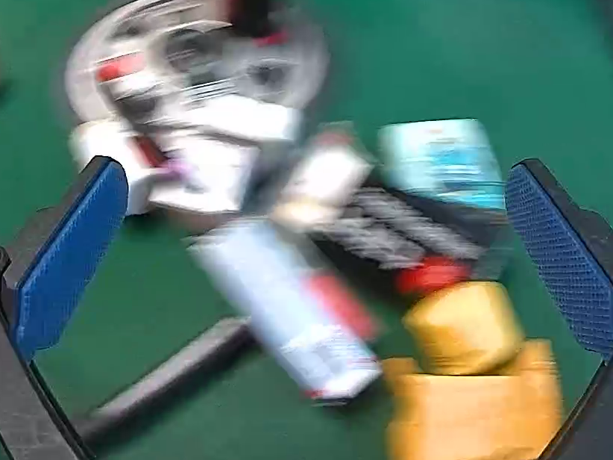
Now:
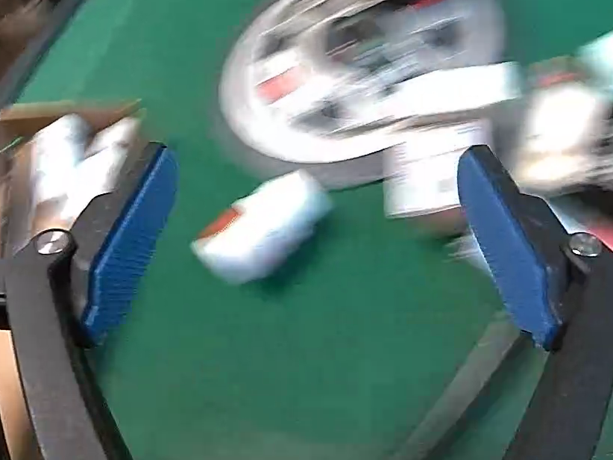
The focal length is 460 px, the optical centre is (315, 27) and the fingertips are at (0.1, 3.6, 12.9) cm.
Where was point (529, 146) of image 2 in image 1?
[295, 188]
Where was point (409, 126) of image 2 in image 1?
[199, 134]
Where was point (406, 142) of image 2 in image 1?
[190, 147]
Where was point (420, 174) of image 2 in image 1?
[192, 177]
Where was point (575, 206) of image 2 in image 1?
[312, 252]
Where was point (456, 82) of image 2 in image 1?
[248, 111]
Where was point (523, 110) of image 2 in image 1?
[301, 157]
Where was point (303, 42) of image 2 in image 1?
[151, 38]
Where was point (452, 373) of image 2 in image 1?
[169, 354]
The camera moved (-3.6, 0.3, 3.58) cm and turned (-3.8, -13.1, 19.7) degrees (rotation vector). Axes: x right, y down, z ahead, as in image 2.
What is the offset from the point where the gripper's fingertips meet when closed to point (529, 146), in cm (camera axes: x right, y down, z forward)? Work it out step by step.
Match in image 1: (295, 188)
Lens distortion: too large to triangulate
Depth ≈ 20.0 cm
Right of the camera ≈ 10.4 cm
Down from the camera ≈ 5.8 cm
Offset = (right, down, depth) - fingertips = (10.4, 5.8, 20.0) - (0.1, 3.6, 12.9) = (10.3, 2.2, 7.1) cm
Is that point where the fingertips would close? no
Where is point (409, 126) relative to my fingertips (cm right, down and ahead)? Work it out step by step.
Match in image 1: (199, 134)
Lens distortion: too large to triangulate
Depth ≈ 22.0 cm
Right of the camera ≈ 4.6 cm
Down from the camera ≈ 4.9 cm
Offset = (right, down, depth) - fingertips = (4.6, 4.9, 22.0) - (0.1, 3.6, 12.9) = (4.5, 1.3, 9.1) cm
Is that point where the fingertips would close? no
